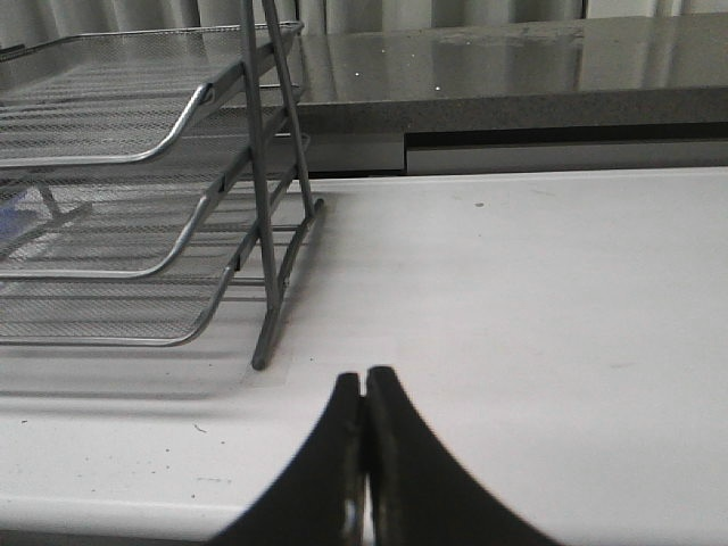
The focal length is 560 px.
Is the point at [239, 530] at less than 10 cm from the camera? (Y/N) Y
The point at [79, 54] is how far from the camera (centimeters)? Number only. 59.0
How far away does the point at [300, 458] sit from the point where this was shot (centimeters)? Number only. 8.1
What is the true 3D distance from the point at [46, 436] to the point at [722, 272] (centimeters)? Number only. 51.7
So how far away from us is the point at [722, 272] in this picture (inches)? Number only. 18.3
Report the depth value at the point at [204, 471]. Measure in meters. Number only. 0.322
